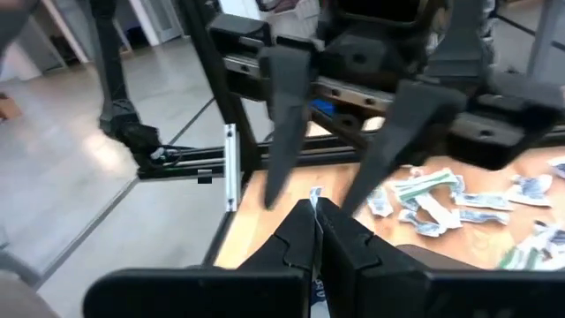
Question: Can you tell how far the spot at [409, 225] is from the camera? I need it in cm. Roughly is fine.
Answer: Roughly 37 cm from the viewpoint.

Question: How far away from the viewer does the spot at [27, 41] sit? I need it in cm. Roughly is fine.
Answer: The spot at [27, 41] sits about 503 cm away.

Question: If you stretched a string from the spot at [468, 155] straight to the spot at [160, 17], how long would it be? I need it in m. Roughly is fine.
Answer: They're about 6.60 m apart.

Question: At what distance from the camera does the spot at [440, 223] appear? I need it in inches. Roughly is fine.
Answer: Approximately 14 in.

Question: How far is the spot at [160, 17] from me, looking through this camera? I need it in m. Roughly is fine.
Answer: It's 5.59 m away.

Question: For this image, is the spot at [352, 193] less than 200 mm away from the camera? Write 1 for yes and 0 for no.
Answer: 1

